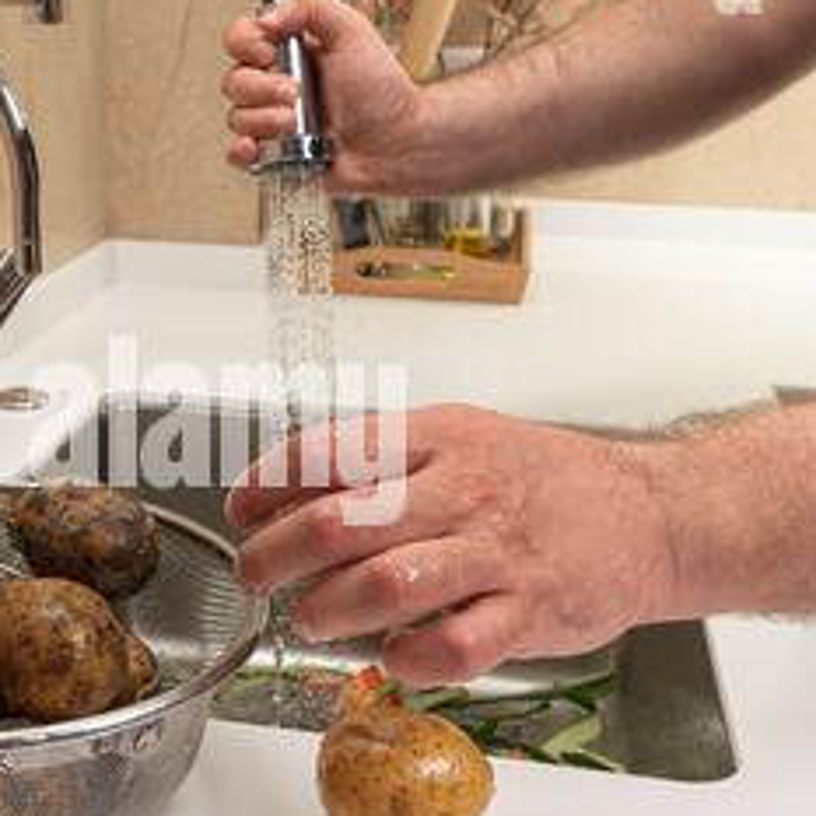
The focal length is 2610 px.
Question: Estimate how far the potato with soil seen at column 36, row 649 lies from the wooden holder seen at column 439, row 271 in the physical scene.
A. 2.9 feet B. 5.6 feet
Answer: A

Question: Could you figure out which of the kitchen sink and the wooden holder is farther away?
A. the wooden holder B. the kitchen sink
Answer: A

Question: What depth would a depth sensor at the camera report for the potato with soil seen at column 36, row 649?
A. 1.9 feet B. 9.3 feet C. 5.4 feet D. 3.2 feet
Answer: D

